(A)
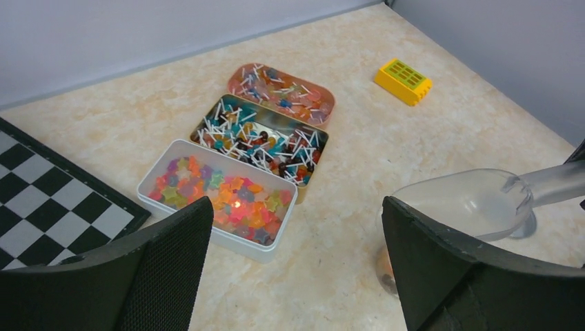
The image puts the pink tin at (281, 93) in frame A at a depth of 20.9 in.
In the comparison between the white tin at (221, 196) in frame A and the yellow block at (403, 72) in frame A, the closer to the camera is the white tin.
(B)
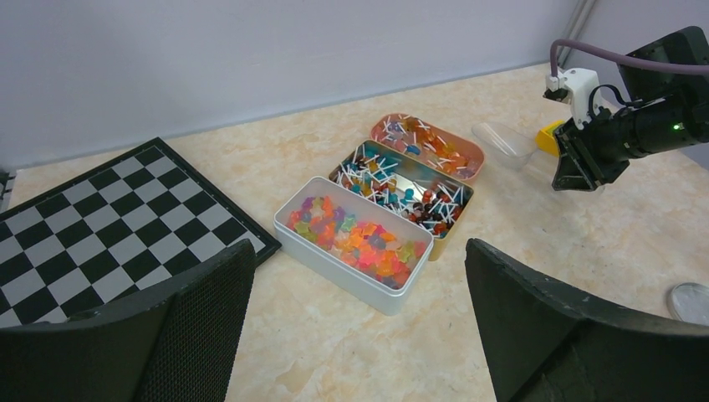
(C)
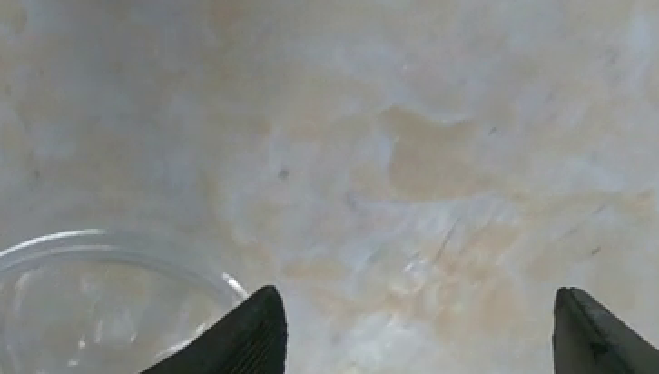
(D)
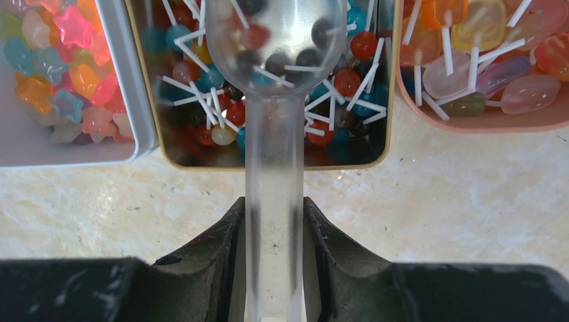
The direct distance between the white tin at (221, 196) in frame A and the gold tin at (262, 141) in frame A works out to 4.7 in.
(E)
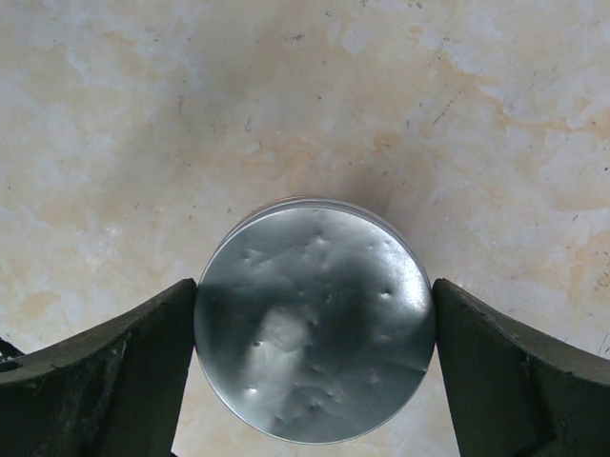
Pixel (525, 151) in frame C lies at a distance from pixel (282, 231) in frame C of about 3.2 in.
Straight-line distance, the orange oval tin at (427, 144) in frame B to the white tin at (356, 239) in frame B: 8.8 in.
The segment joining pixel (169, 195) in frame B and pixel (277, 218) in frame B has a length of 7.2 in.
